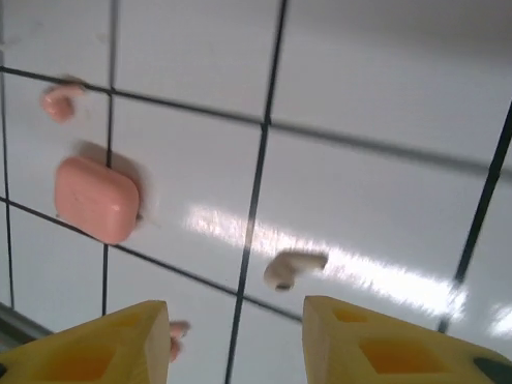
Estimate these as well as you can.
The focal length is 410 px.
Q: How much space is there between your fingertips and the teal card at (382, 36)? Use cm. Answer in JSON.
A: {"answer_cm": null}
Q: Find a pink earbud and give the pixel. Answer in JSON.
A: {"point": [58, 102]}
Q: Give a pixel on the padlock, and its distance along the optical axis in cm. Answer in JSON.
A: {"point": null, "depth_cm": null}
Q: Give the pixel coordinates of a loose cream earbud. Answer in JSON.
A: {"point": [293, 269]}
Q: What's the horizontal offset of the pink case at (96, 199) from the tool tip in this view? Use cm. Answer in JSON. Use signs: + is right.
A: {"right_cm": -7.8}
